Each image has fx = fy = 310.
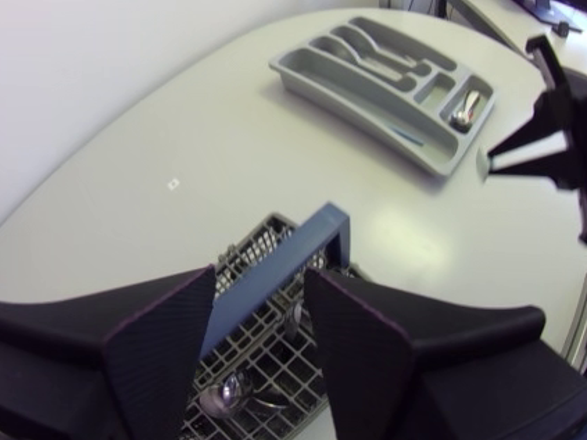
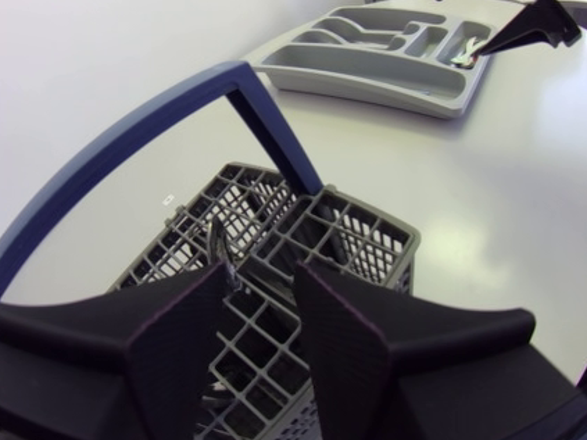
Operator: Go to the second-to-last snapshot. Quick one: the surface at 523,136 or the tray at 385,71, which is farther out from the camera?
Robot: the tray at 385,71
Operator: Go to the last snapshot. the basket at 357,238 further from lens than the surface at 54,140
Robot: no
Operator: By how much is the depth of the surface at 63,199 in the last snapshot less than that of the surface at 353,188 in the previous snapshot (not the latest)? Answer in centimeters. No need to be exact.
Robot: 35 cm
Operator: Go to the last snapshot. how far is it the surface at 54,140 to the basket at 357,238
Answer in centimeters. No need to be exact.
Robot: 63 cm
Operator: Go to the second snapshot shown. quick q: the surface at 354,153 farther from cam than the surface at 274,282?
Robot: yes
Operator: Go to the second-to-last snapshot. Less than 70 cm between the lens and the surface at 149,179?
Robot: yes
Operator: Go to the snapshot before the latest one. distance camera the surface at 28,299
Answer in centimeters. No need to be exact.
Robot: 37 cm
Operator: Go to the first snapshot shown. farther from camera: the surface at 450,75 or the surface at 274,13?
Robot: the surface at 274,13
